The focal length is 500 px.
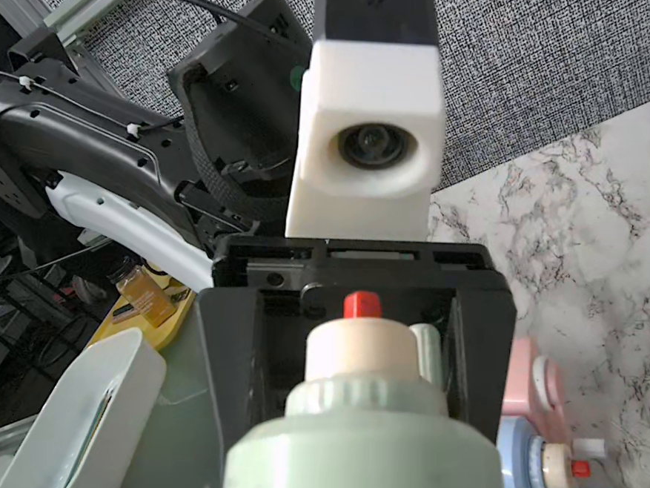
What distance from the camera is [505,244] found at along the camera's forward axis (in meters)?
0.520

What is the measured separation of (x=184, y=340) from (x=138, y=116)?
1.590ft

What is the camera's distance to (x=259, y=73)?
20.4cm

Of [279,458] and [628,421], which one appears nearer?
[279,458]

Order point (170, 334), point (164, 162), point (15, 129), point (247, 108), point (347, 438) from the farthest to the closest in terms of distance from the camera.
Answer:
point (170, 334)
point (15, 129)
point (164, 162)
point (247, 108)
point (347, 438)

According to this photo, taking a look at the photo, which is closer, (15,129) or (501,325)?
(501,325)

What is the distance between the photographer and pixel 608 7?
54.9cm

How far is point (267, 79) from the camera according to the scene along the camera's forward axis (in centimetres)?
20.5

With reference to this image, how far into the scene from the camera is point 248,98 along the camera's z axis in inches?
8.16

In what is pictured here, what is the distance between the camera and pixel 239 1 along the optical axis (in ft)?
2.031

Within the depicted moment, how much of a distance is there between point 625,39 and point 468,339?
57.1 centimetres

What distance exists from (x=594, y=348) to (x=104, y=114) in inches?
15.63

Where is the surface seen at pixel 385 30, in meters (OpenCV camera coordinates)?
(0.015, -0.049, 0.124)

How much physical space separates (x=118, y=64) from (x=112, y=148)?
16.05 inches

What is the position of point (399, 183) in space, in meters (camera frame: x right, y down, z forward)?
(0.018, -0.013, 0.115)

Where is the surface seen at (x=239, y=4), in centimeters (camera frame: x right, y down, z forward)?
(-10.0, -26.9, 62.1)

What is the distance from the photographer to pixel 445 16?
589 millimetres

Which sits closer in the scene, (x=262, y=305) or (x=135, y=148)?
(x=262, y=305)

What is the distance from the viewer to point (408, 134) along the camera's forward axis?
111mm

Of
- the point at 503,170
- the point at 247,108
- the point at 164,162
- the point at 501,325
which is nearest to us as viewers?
the point at 501,325

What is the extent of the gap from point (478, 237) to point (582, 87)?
0.240 m

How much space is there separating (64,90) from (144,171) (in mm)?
93

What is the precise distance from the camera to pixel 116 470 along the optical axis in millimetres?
617
